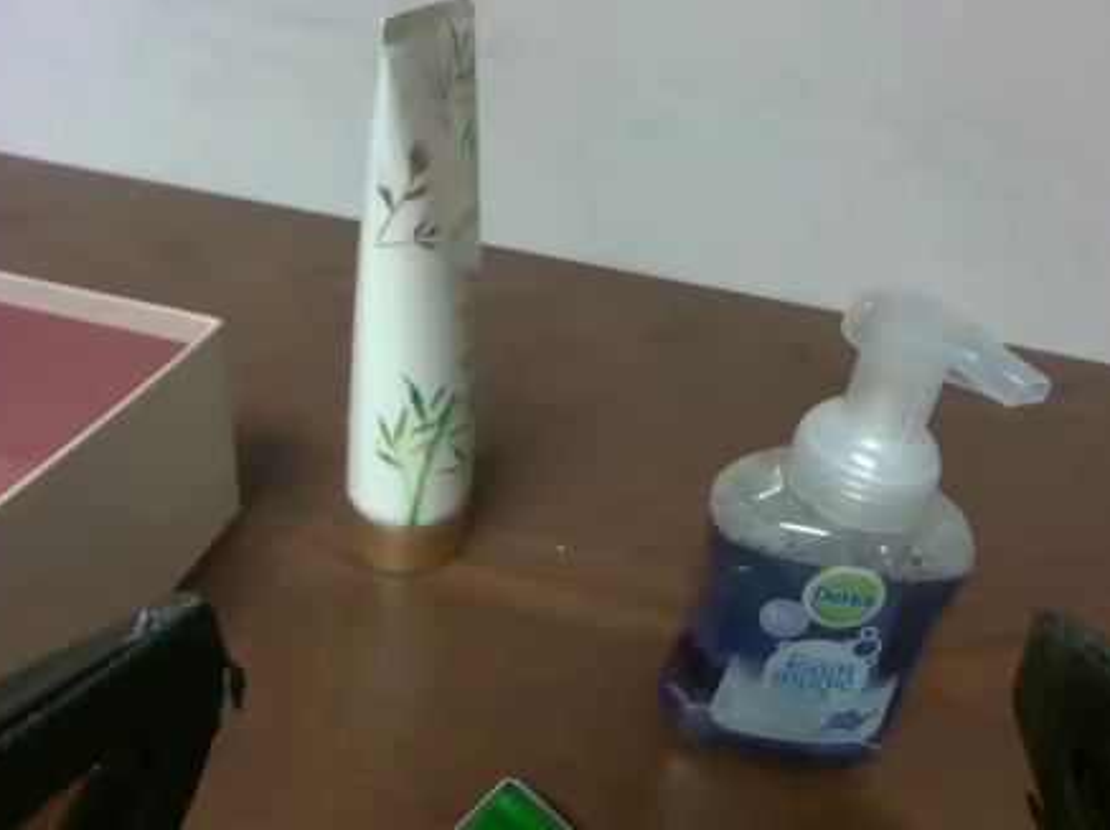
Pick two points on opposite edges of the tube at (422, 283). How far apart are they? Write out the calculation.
True size: about 3.7 cm
Opposite edges: (355, 281), (470, 285)
Apparent size = sqrt((470 - 355)^2 + (285 - 281)^2) = 115 px
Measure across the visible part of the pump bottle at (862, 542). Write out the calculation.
True size: about 7.6 cm
Opposite edges: (721, 472), (958, 591)
Apparent size = sqrt((958 - 721)^2 + (591 - 472)^2) = 265 px
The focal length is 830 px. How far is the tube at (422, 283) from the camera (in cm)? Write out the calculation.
Depth = focal length * true size / apparent size = 830 * 3.7 / 115 = 26.7 cm
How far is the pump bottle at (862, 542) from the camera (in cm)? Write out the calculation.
Depth = focal length * true size / apparent size = 830 * 7.6 / 265 = 23.8 cm
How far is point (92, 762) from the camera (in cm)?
7.3
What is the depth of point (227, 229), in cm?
57.3
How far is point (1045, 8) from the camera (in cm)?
49.4
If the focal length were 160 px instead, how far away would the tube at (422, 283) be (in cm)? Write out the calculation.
Depth = focal length * true size / apparent size = 160 * 3.7 / 115 = 5.1 cm
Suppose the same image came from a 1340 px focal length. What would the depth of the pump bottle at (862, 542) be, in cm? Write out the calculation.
Depth = focal length * true size / apparent size = 1340 * 7.6 / 265 = 38.4 cm
